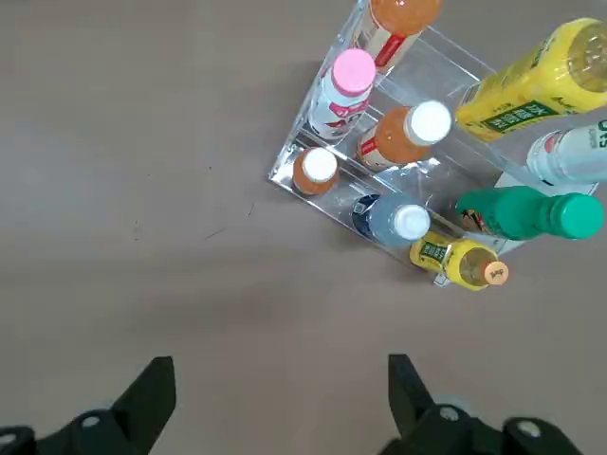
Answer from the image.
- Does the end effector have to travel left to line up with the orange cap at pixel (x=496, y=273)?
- no
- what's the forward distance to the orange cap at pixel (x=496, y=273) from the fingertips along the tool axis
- Estimated 27cm.
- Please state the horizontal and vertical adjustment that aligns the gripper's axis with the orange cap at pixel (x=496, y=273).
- It's 23cm right and 3cm down.
